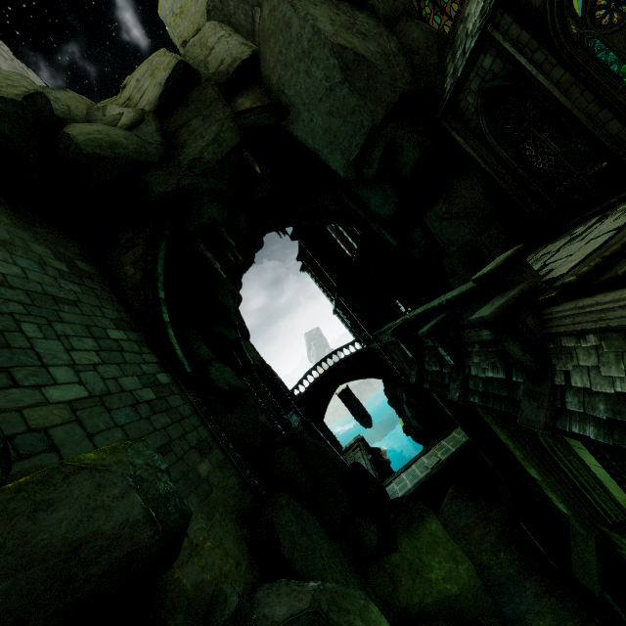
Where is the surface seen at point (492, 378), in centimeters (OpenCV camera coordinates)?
(487, 177, 850)

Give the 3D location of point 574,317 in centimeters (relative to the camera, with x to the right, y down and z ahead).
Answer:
(472, 8, 564)

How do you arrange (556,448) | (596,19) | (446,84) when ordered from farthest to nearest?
(446,84)
(556,448)
(596,19)

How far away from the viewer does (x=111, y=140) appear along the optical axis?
10.5m

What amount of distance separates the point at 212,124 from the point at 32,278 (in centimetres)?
854

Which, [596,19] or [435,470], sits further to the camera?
[435,470]

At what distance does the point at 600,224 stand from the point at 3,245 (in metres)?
14.8

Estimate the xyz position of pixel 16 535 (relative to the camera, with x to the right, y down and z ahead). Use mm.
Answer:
(-3171, 2377, 3344)

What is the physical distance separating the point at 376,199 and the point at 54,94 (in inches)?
478

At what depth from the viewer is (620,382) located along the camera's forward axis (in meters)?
4.81

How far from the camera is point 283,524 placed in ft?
28.7

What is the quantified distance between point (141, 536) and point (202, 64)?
1549 centimetres

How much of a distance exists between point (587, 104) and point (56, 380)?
520 inches

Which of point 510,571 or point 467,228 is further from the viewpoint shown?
point 510,571

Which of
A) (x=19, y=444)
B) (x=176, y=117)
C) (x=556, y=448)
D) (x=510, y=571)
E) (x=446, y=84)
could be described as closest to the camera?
(x=19, y=444)

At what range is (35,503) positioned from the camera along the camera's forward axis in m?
3.51

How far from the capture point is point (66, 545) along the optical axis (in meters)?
3.36

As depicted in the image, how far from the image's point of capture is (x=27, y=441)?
5.09m

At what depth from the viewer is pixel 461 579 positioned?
1066cm

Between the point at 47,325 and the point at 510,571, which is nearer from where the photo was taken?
the point at 47,325

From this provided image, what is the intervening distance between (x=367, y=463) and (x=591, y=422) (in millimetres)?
21627

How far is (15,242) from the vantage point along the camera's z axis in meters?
8.37

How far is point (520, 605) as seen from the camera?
13086mm
